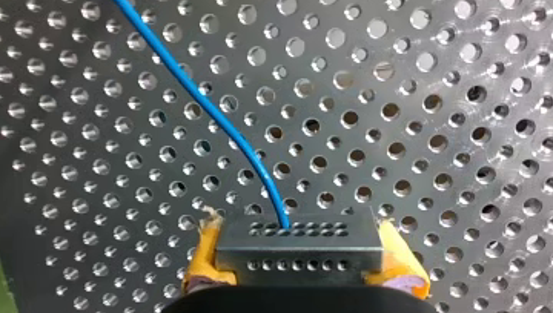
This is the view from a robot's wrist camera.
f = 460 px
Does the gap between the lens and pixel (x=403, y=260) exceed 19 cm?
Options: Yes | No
No
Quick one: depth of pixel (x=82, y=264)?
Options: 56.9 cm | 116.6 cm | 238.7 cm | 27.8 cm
27.8 cm
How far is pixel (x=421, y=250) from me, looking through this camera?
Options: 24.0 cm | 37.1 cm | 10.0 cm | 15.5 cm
24.0 cm
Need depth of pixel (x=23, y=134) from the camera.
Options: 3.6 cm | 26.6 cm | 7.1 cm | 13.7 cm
26.6 cm
